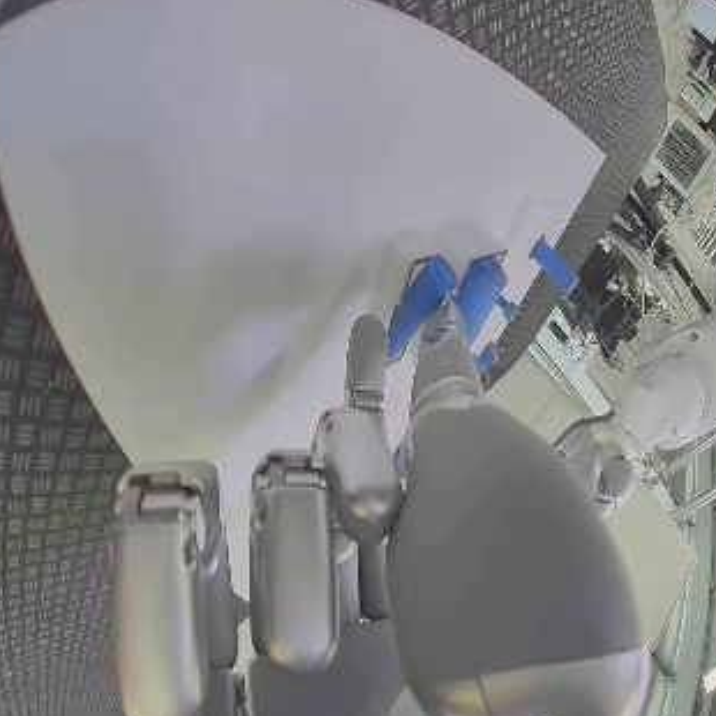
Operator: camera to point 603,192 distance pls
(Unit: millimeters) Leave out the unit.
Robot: 311
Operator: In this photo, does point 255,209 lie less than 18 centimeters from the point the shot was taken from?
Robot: Yes
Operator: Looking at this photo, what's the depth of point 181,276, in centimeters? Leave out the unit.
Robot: 7.6
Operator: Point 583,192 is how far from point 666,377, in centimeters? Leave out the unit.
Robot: 20.0
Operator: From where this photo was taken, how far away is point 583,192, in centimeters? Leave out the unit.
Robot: 24.7
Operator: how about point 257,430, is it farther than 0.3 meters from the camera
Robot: No
